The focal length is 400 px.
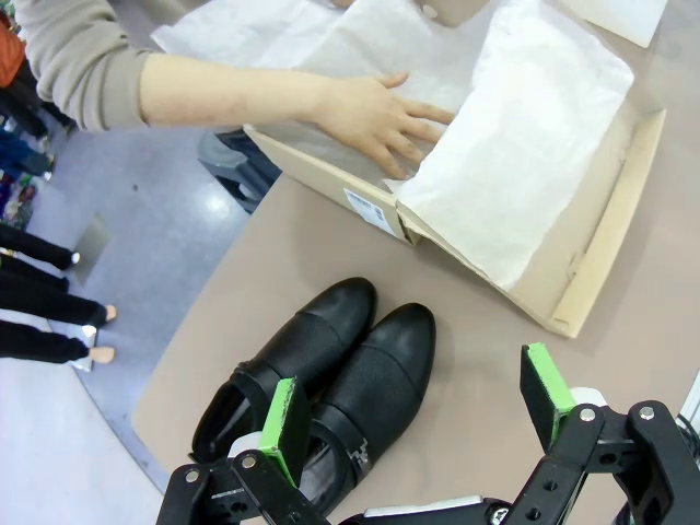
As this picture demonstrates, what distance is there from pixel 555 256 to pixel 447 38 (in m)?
0.330

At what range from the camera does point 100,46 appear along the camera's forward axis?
0.992 feet

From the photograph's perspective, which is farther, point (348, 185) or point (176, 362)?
point (176, 362)

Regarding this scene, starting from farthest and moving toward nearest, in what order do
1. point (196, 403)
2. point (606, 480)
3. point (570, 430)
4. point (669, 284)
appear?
point (196, 403), point (669, 284), point (606, 480), point (570, 430)

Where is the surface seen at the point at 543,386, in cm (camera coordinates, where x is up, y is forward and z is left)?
(-3.5, 10.5, -5.6)

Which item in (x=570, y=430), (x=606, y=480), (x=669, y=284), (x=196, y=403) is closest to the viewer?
(x=570, y=430)

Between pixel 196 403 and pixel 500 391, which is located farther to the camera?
pixel 196 403

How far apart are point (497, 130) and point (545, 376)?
1.041 feet

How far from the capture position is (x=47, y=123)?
2.743 m

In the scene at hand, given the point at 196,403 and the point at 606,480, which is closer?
the point at 606,480

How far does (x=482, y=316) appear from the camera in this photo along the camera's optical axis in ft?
1.380

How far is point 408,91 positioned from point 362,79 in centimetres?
12.0

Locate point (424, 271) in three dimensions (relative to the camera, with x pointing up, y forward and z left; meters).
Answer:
(-0.003, 0.452, -0.081)

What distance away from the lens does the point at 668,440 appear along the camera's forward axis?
0.068 m

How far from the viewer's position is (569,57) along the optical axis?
378mm

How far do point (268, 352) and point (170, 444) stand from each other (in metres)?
0.248

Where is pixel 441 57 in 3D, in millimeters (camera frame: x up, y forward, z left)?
(289, 481, -118)

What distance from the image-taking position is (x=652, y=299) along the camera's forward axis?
36.6 cm

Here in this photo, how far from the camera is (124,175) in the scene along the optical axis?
207.1cm

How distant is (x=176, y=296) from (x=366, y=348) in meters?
1.522

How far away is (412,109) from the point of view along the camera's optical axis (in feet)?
1.339

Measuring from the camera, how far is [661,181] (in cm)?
39.0

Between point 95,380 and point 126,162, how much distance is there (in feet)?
4.243
